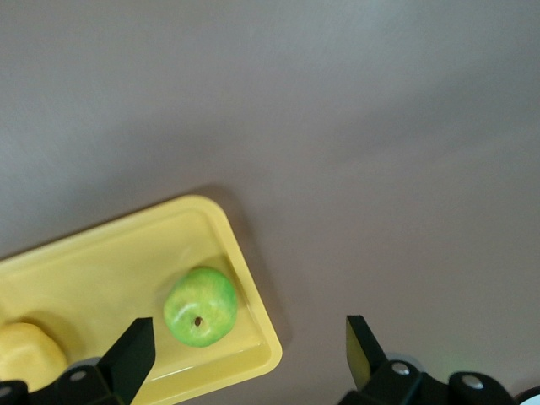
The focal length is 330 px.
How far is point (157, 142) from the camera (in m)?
0.341
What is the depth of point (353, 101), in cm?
34.5
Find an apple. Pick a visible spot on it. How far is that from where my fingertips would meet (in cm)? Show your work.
Where the fingertips would meet: at (250, 322), depth ≈ 16.4 cm
Apple: at (201, 304), depth ≈ 33.3 cm
Forward = object depth − fingertip depth = 33.3 − 16.4 = 16.9 cm
Right of the fingertips ≈ -6.1 cm
Down from the fingertips ≈ 4.3 cm
Straight-line distance = √(forward² + right² + down²) = √(16.9² + (-6.1)² + 4.3²) = 18.5 cm
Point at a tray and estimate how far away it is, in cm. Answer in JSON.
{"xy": [83, 286], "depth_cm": 38.5}
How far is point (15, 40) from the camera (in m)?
0.298
